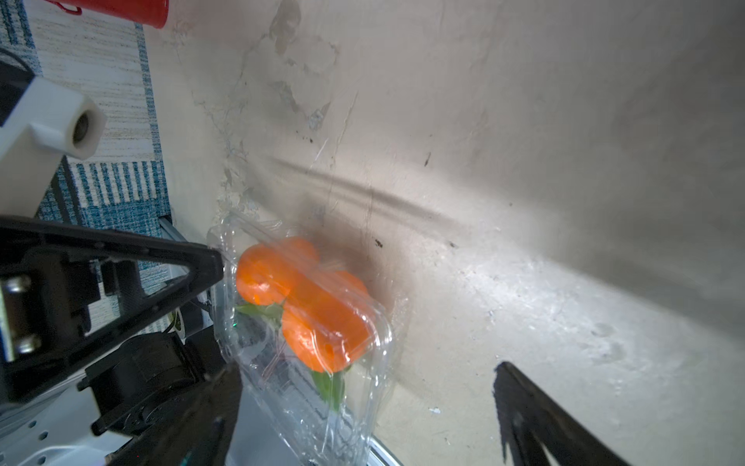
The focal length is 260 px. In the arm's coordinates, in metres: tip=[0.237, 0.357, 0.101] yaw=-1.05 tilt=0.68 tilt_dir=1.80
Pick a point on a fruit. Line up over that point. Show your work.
Fruit: at (327, 334)
Spot straight below the gripper: (456, 287)
Offset right in the image ≈ -0.055 m
Offset up in the image ≈ -0.024 m
Image right, in the arm's axes = (cos(yaw), sin(yaw)) = (cos(-1.05), sin(-1.05)) = (0.498, -0.867)
Image up, in the arm's axes = (-sin(yaw), cos(yaw)) = (0.867, 0.498)
Move = offset right × image right + offset up × image up = -0.055 × (0.498, -0.867) + (-0.024) × (0.867, 0.498) = (-0.048, 0.036) m
Goal = tip + move = (0.237, 0.357) + (-0.048, 0.036) = (0.189, 0.393) m
Length of the move = √((-0.048)² + 0.036²) = 0.060 m
Lined up already (within 0.02 m)? 0.060 ≥ 0.02, so no
